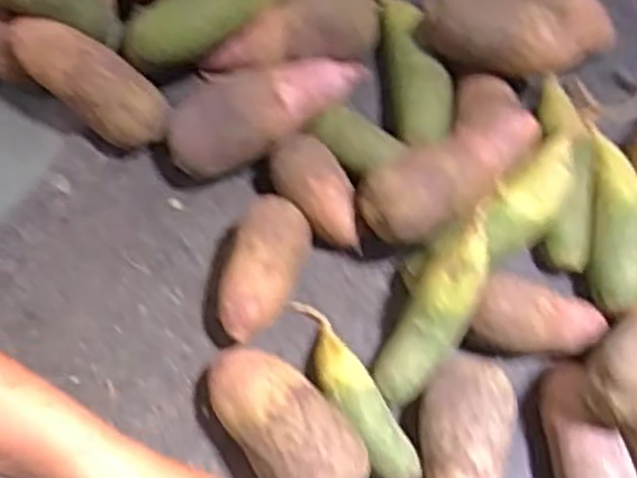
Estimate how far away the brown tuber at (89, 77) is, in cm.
75.4
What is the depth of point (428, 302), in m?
0.67
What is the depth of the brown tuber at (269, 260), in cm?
71.3
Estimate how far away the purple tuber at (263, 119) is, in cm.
73.4
